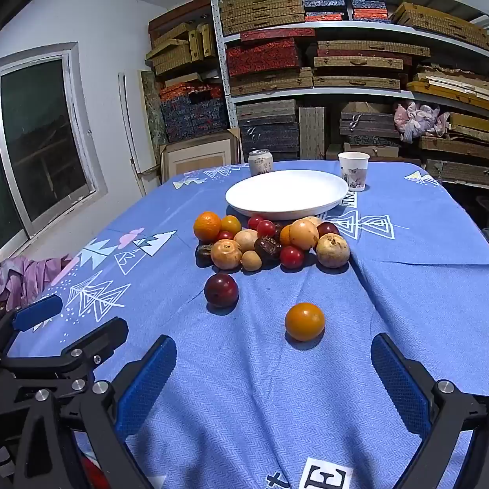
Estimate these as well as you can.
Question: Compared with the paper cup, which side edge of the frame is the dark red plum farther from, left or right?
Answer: right

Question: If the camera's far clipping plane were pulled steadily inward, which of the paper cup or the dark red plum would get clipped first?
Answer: the paper cup

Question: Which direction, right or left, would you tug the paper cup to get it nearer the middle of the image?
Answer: left

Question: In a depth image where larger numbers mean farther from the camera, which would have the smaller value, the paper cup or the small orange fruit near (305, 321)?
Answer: the small orange fruit

